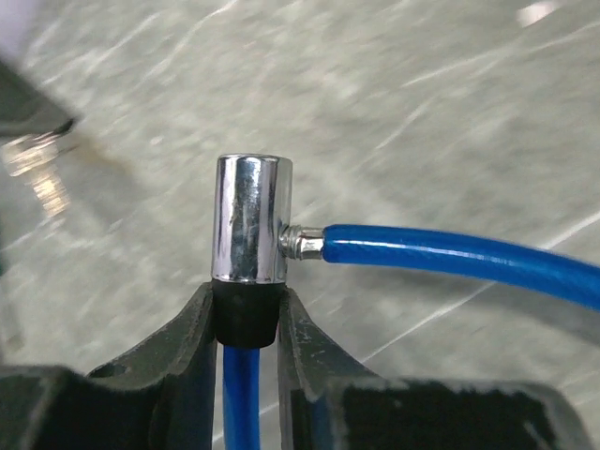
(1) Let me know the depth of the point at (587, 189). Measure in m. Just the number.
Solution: 0.152
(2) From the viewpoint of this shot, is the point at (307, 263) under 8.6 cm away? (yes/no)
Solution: no
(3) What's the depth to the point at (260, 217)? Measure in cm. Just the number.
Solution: 11.7
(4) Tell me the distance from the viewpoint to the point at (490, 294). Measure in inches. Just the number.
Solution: 6.4
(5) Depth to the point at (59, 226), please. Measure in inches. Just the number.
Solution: 12.3
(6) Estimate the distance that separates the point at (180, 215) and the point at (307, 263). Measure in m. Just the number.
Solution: 0.094
